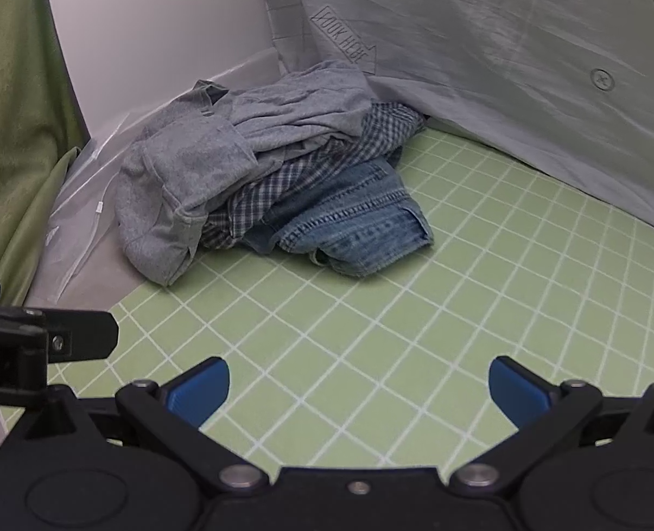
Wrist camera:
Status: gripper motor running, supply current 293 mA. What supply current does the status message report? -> 293 mA
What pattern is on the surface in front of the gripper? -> It has a grid of pale crossing lines.
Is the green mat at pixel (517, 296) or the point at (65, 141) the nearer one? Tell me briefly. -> That would be the green mat at pixel (517, 296).
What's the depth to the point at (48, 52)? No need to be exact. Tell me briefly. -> 389 millimetres or so.
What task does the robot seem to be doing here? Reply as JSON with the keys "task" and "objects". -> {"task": "handling or sorting a pile of clothes", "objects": ["clothes"]}
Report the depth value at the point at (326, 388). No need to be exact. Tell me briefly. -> The point at (326, 388) sits about 292 millimetres away.
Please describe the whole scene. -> A heap of clothing, with grey fabric, a checked cloth and blue denim, sits on a green surface with pale lines. Grey sheeting hangs behind it and a green cloth hangs at the left. A black gripper with blue pads is open in the foreground.
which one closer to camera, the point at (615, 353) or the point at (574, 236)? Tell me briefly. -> The point at (615, 353) is closer.
